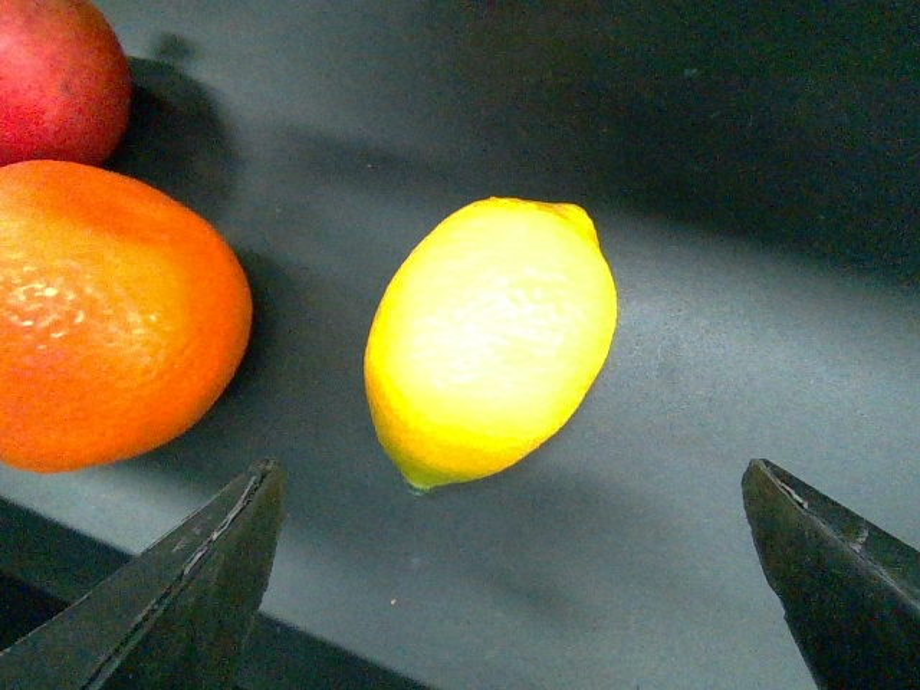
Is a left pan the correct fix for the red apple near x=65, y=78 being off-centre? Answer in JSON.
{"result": "yes"}
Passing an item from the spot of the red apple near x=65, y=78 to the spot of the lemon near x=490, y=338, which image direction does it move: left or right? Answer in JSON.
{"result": "right"}
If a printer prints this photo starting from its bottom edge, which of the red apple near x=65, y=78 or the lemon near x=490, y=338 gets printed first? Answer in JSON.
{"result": "the lemon"}
